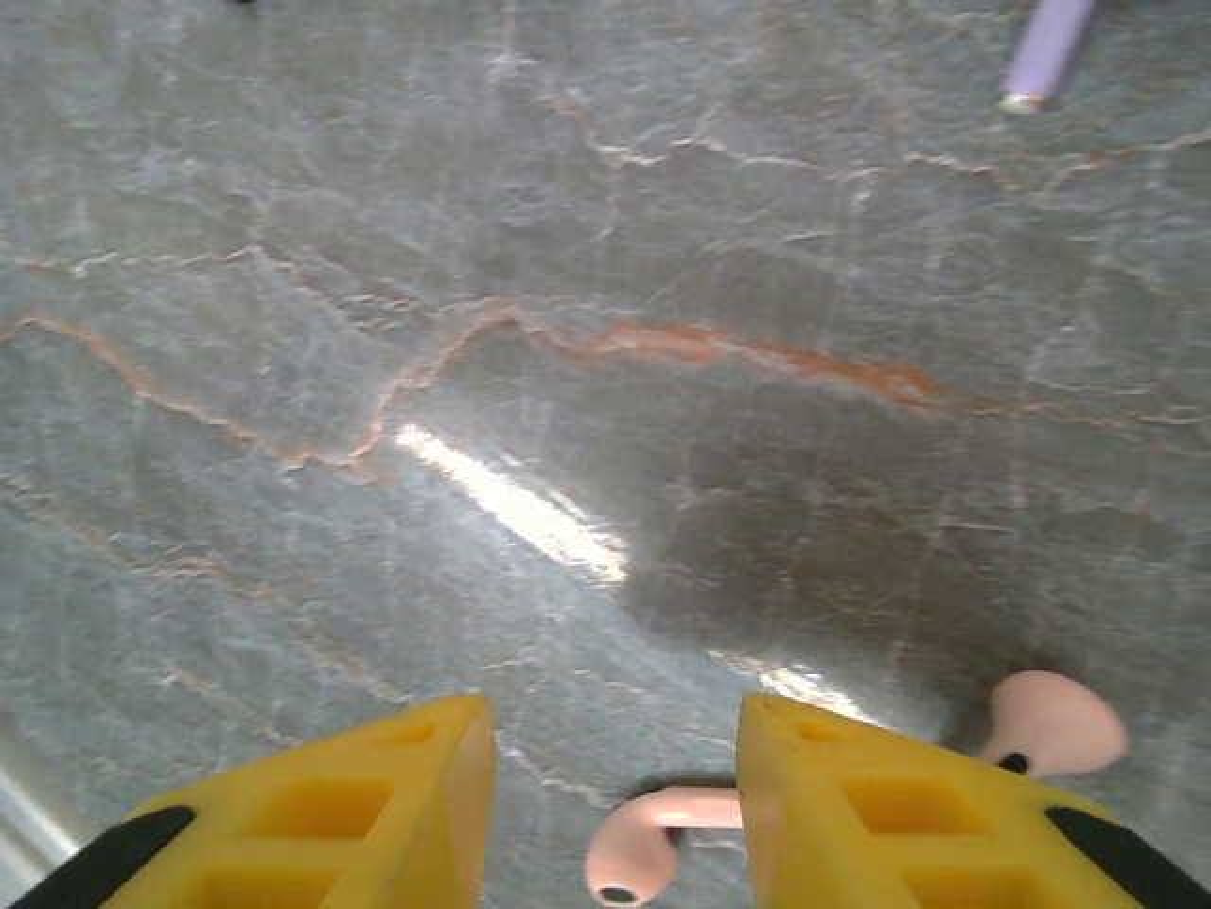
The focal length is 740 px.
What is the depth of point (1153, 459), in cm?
10.1
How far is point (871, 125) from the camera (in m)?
0.107
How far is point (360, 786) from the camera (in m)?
0.070
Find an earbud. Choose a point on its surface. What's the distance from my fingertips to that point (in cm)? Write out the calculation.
Where the fingertips would meet: pixel (616, 726), depth: about 9.3 cm
Earbud: pixel (632, 853), depth: about 12.7 cm
Forward = object depth - fingertip depth = 12.7 - 9.3 = 3.4 cm
Right of the fingertips: about 0.3 cm
Down from the fingertips: about 3.5 cm
Total distance = sqrt(forward^2 + right^2 + down^2) = sqrt(3.4^2 + 0.3^2 + 3.5^2) = 4.9 cm
